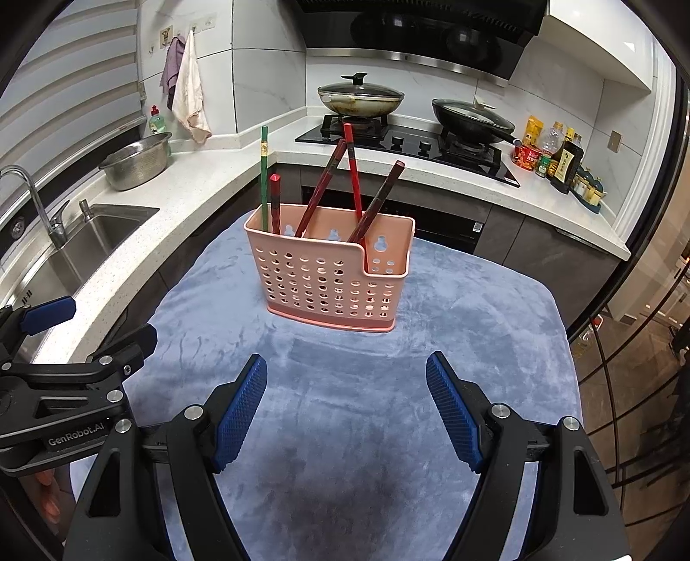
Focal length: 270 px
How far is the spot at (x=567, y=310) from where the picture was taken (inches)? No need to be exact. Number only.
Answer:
33
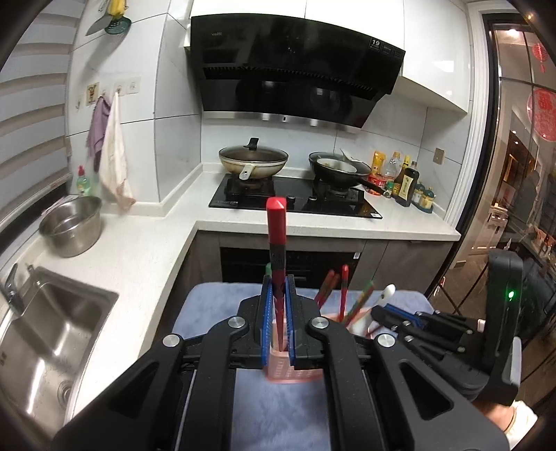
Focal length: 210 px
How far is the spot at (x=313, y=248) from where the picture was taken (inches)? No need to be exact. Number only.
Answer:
33
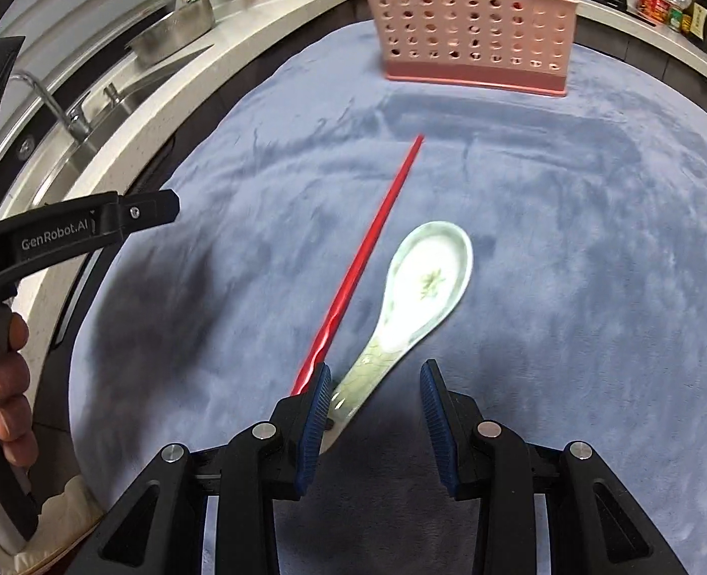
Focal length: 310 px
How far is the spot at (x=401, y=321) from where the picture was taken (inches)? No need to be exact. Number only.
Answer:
6
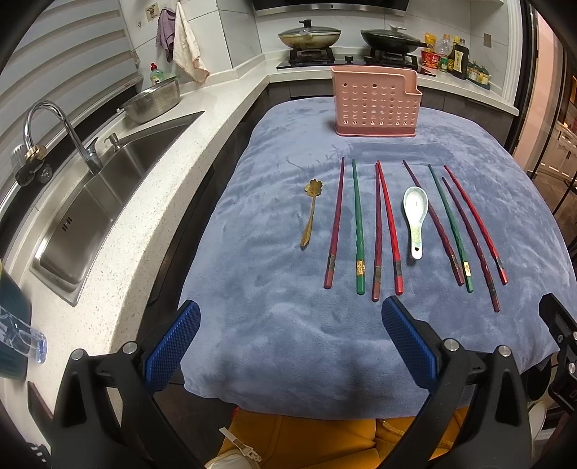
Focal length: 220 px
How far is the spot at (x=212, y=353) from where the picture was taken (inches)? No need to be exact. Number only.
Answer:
8
